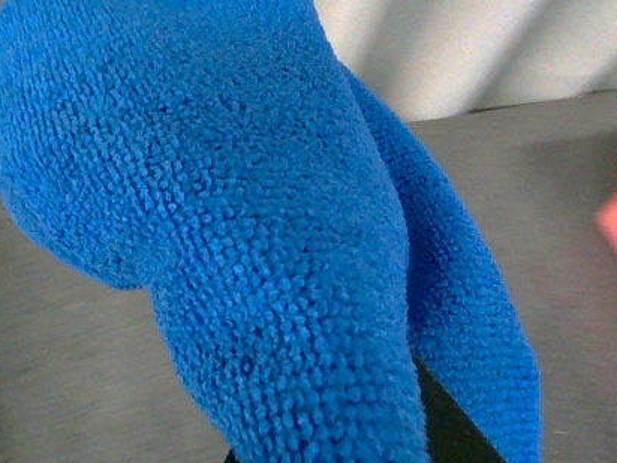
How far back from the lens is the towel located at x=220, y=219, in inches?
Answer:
It's about 3.1 in away.
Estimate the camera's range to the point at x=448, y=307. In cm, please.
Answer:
It's roughly 12.5 cm from the lens.
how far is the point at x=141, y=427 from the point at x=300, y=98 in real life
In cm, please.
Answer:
Estimated: 30.7 cm.
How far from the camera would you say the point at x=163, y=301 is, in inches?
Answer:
The point at x=163, y=301 sits about 3.1 in away.
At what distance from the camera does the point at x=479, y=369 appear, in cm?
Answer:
That's 12.0 cm.
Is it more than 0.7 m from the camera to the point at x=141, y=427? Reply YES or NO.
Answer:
NO
